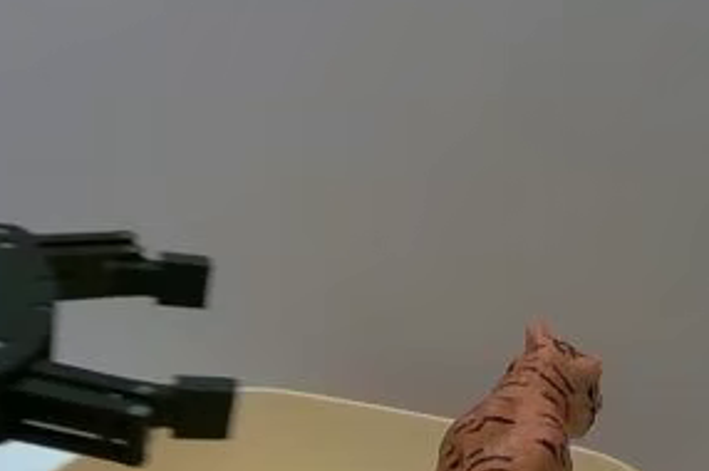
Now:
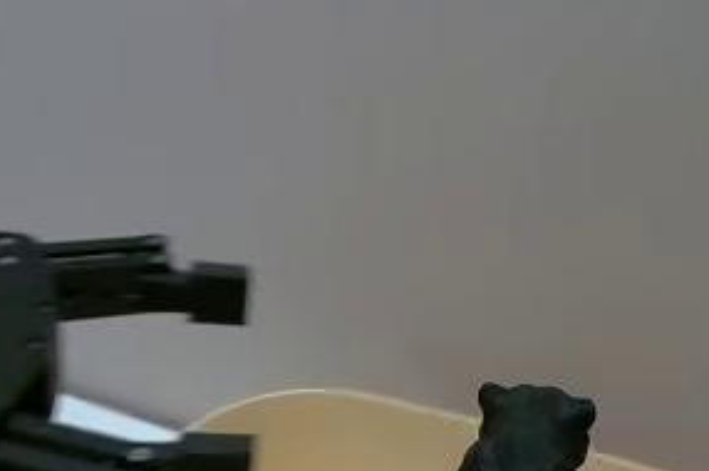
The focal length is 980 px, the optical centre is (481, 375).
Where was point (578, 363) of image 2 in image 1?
[483, 354]
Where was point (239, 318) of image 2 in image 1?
[199, 302]
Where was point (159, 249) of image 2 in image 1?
[130, 241]
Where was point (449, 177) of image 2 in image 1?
[369, 195]
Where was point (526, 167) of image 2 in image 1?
[436, 184]
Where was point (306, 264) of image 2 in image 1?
[235, 278]
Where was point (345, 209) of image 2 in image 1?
[273, 227]
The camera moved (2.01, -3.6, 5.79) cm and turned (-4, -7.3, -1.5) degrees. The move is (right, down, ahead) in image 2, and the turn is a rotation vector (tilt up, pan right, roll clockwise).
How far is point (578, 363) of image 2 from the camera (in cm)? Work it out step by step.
In image 1: (483, 354)
Lens distortion: small
With the camera's turn undone = (483, 354) rotated by (4, 7.3, 1.5) degrees = (610, 286)
Disparity in y = 286 - 363 = -77 px
Pixels from centre = 286 - 375 = -89 px
Depth = (focal length * move down - pixels from centre * move ahead) / disparity = (980 * (-3.6) - (-89) * 5.79) / (-77) = (-3528 - (-515.31)) / (-77) = -3012.69 / (-77) = 39.1 cm
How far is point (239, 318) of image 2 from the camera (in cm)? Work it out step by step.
In image 1: (199, 302)
Lens distortion: small
With the camera's turn undone = (199, 302) rotated by (4, 7.3, 1.5) degrees = (331, 230)
Disparity in x = 331 - 239 = 92 px
Pixels from centre = 331 - 481 = -150 px
Depth = (focal length * move right - pixels from centre * move ahead) / disparity = (980 * 2.01 - (-150) * 5.79) / 92 = (1969.8 - (-868.5)) / 92 = 2838.3 / 92 = 30.9 cm
